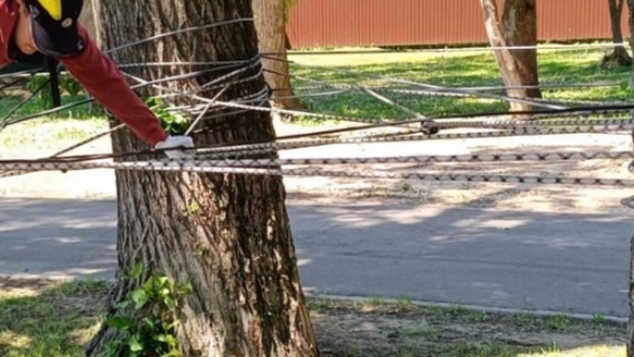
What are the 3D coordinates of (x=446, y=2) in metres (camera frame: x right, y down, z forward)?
(3.61, -4.98, 34.70)

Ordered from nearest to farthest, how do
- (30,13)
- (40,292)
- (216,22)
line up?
(30,13), (216,22), (40,292)

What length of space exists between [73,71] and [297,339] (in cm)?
169

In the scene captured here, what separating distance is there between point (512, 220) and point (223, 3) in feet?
16.9

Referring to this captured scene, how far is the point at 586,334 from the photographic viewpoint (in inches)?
233

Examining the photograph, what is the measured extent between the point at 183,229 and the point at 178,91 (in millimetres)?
542

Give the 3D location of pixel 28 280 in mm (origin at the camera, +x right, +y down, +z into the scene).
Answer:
(-1806, 642, 7367)

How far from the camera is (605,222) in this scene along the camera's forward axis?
9127 millimetres

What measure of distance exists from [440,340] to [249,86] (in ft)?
5.76

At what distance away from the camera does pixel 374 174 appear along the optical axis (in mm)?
2992

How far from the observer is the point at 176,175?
455 centimetres

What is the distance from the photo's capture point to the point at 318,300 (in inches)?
263

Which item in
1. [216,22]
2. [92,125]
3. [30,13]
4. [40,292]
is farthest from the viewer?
[92,125]

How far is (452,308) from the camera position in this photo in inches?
257

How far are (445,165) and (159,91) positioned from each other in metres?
1.73

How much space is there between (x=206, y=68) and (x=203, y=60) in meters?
0.05

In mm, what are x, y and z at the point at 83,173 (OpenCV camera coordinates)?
(-2354, -48, 11897)

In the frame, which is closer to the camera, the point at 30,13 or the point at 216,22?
the point at 30,13

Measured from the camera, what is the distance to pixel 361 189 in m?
10.9

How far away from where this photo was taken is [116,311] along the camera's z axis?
4808mm

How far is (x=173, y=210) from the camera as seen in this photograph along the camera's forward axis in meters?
4.62

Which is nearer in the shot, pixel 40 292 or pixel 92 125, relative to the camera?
pixel 40 292
